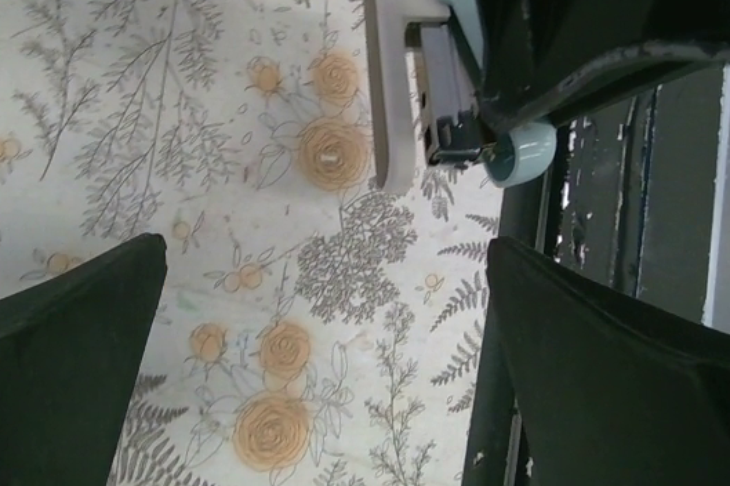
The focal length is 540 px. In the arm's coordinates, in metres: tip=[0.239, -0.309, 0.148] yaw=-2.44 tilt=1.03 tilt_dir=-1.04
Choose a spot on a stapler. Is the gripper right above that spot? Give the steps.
Stapler: at (420, 3)
Going straight down, the gripper lands at: (254, 246)
Gap right in the image: about 0.041 m
Gap up in the image: about 0.084 m
Image right, in the arm's axes = (cos(yaw), sin(yaw)) = (cos(-2.44), sin(-2.44)) = (-0.764, -0.645)
Image up, in the arm's axes = (-sin(yaw), cos(yaw)) = (0.645, -0.764)
Move = gap right * image right + gap up * image up = 0.041 * (-0.764, -0.645) + 0.084 * (0.645, -0.764) = (0.023, -0.091) m
Goal = tip + move = (0.239, -0.309) + (0.023, -0.091) = (0.262, -0.400) m
Length of the move = sqrt(0.023^2 + (-0.091)^2) = 0.094 m
Lined up (within 0.02 m)? 0.094 >= 0.02, so no
